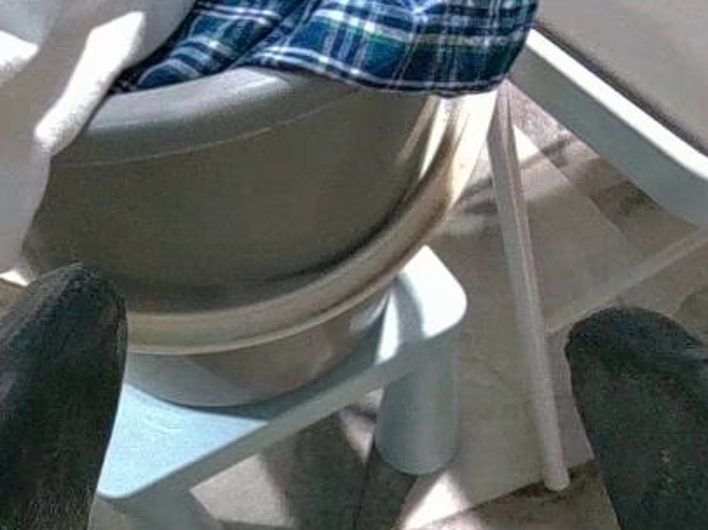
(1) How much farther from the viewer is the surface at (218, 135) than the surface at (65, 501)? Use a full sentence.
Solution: In this image, the surface at (218, 135) is behind the surface at (65, 501) by roughly 124 mm.
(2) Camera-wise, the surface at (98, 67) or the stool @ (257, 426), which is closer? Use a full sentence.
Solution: Weighing the surface at (98, 67) against the stool @ (257, 426) for camera distance, the nearer is the surface at (98, 67).
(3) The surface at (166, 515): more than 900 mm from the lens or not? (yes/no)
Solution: No
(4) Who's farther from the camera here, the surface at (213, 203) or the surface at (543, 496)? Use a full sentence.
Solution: Checking the surface at (213, 203) against the surface at (543, 496), the farther from the camera turns out to be the surface at (543, 496).
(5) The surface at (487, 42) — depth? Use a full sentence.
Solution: The camera sees the surface at (487, 42) at a depth of 220 mm.
